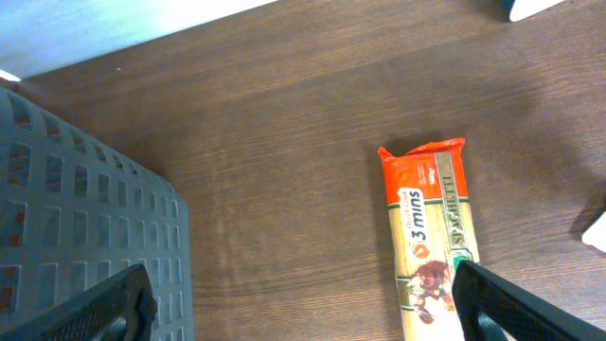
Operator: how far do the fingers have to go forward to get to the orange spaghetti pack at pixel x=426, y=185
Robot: 215 millimetres.
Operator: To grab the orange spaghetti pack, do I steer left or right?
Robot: Right.
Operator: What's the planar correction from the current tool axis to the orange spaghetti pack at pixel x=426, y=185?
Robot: Right: 130 millimetres; down: 84 millimetres.
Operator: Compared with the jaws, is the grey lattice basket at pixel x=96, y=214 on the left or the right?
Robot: Left.
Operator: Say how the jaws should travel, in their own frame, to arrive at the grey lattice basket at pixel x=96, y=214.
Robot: Left: 158 millimetres; down: 60 millimetres; forward: 123 millimetres.
